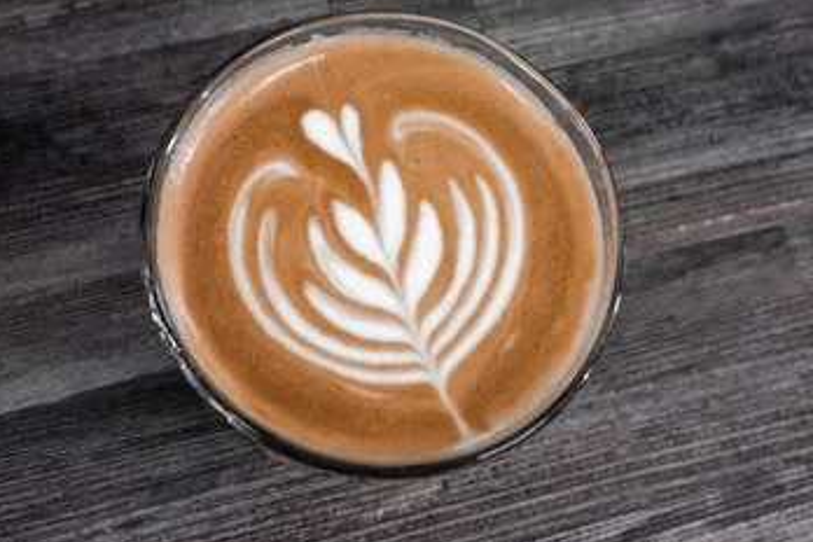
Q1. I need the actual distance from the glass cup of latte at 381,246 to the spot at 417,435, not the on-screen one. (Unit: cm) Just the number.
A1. 3.4

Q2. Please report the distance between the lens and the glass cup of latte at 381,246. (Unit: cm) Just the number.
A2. 37.7

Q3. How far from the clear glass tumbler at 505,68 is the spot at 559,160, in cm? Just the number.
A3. 1.9

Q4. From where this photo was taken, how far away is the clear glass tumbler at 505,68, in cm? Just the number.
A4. 39.5

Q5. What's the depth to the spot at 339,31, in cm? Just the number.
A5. 39.6

